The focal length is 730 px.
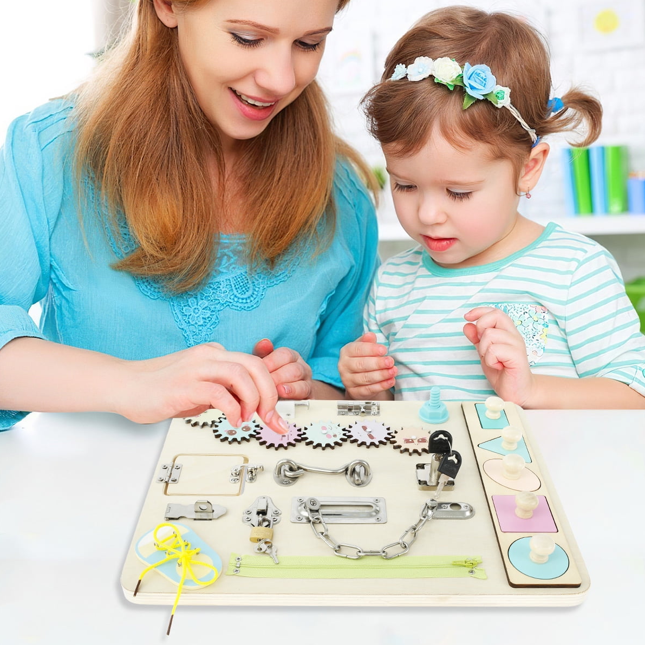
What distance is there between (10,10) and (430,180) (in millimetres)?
1914

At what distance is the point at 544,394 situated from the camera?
102cm

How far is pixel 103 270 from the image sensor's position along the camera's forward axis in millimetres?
1164

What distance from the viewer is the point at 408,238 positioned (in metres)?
3.15

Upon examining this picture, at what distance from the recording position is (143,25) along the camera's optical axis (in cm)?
113

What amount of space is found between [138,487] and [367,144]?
109 inches

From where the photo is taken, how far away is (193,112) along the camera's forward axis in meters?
1.17

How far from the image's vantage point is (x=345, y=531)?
0.70 metres

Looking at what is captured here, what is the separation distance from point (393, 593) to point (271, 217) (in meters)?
0.74

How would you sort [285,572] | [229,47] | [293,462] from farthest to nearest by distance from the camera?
[229,47] > [293,462] > [285,572]

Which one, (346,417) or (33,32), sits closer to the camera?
(346,417)

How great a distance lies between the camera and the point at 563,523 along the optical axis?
0.71m

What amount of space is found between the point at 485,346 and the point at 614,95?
2564 mm

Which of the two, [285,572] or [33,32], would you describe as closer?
[285,572]

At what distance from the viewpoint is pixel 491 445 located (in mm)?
845

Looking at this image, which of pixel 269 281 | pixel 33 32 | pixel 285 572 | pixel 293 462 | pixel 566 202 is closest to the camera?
pixel 285 572

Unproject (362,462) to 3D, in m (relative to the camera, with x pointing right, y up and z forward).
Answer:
(0.04, -0.15, 0.79)

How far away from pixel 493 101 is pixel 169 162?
1.66 ft

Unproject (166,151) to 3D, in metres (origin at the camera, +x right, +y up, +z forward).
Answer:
(-0.25, 0.27, 1.16)

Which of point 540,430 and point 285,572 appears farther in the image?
point 540,430

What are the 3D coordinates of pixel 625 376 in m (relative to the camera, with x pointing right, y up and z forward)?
(0.44, -0.08, 1.06)

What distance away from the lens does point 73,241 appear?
1.16 meters

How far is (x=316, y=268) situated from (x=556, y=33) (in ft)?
7.85
